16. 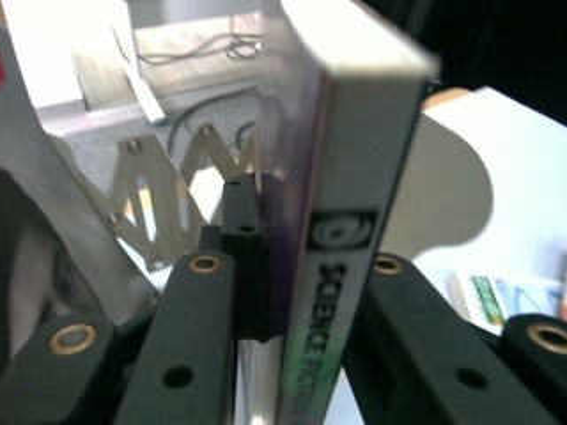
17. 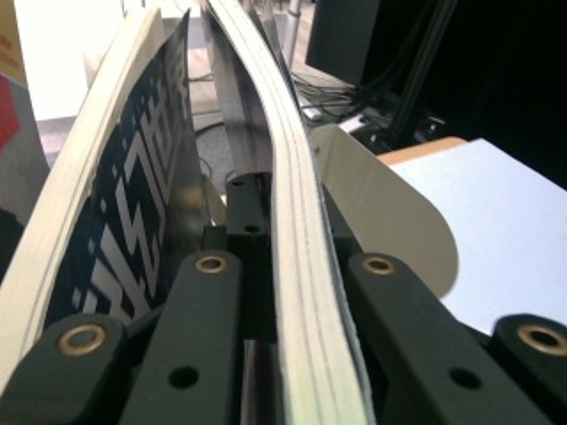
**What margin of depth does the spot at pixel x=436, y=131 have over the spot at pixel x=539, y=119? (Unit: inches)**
21.8 in

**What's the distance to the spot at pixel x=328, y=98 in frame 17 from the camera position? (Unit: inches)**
85.0 in

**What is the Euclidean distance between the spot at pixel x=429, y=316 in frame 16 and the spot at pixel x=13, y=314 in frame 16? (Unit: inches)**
5.4 in

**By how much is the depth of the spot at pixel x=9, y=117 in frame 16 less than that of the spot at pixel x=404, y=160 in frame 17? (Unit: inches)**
17.8 in

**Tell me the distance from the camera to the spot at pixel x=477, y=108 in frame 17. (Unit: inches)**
61.3 in

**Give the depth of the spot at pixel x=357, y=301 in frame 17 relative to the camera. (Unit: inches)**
2.9 in

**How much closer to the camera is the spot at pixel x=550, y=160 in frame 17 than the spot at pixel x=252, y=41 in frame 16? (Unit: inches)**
35.2 in

